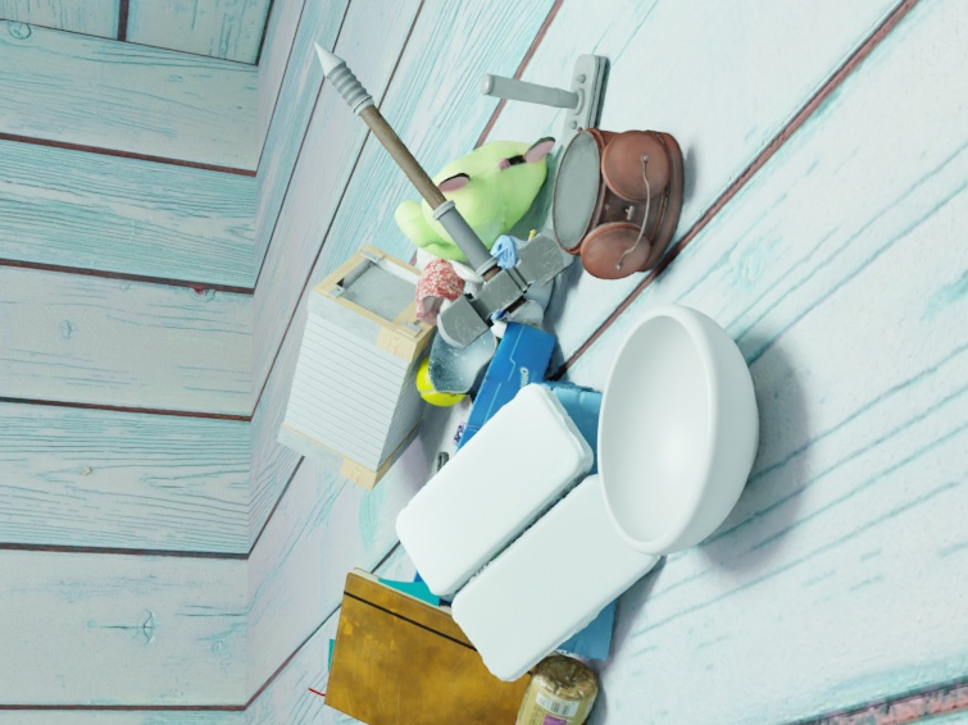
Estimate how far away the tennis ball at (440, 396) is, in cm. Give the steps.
Edge pixels: (419, 363), (460, 402)
Physical span ≈ 6.8 cm
Span in the image = √((460 - 419)² + (402 - 363)²) = 57 px
Focal length ≈ 1180 px
Distance = focal length · physical span / span in the image = 1180 · 6.8 / 57 = 140.8 cm
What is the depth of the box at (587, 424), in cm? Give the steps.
Edge pixels: (576, 385), (589, 662)
Physical span ≈ 24.4 cm
Span in the image = √((589 - 576)² + (662 - 385)²) = 277 px
Distance = focal length · physical span / span in the image = 1180 · 24.4 / 277 = 103.9 cm
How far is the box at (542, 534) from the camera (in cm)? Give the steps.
Edge pixels: (460, 449), (589, 623)
Physical span ≈ 18.3 cm
Span in the image = √((589 - 460)² + (623 - 449)²) = 217 px
Distance = focal length · physical span / span in the image = 1180 · 18.3 / 217 = 99.5 cm
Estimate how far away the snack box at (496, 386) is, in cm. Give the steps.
Edge pixels: (539, 328), (411, 591)
Physical span ≈ 28.9 cm
Span in the image = √((539 - 411)² + (591 - 328)²) = 292 px
Distance = focal length · physical span / span in the image = 1180 · 28.9 / 292 = 116.8 cm
